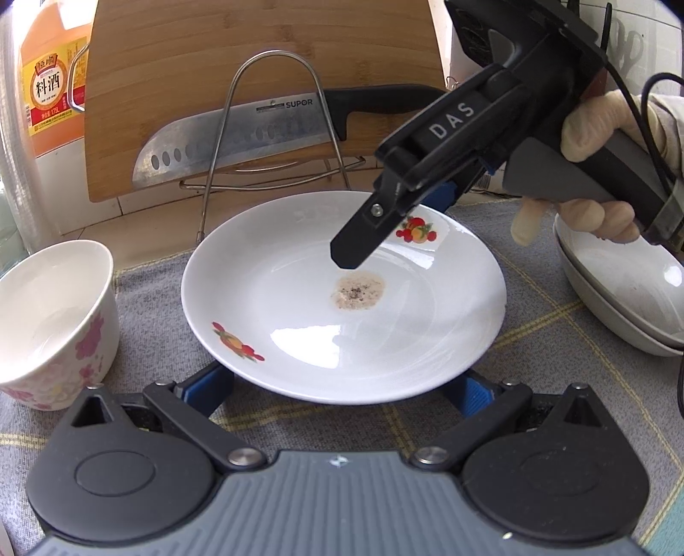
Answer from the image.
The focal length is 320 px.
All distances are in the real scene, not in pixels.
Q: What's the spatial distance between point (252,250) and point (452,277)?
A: about 12.9 cm
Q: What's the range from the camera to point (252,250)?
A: about 20.4 cm
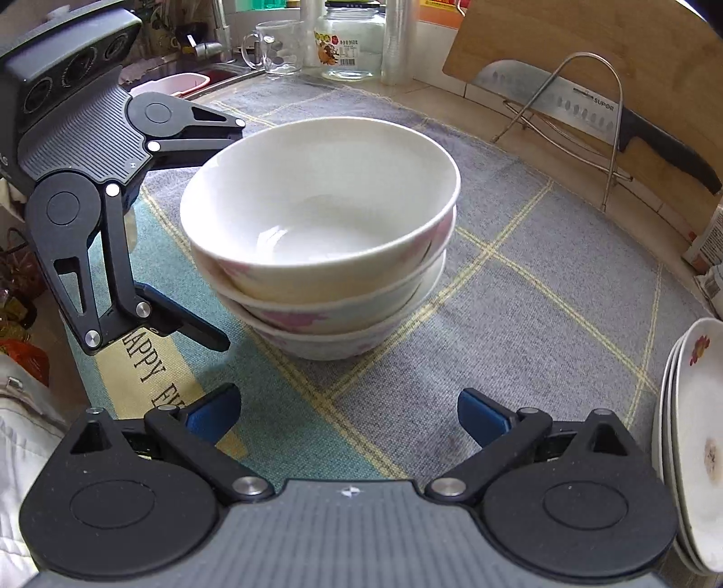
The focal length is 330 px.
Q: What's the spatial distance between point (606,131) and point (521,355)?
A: about 25.7 cm
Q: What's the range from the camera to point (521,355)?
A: about 17.2 cm
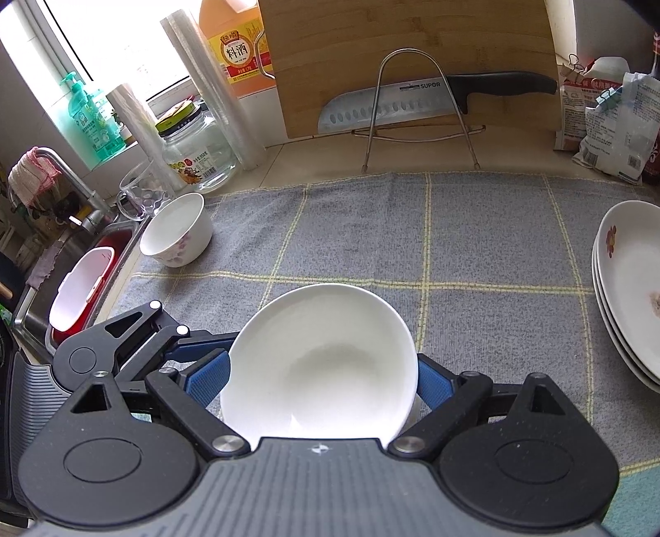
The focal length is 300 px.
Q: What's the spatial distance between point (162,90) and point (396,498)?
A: about 80.6 cm
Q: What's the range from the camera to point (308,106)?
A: about 33.7 cm
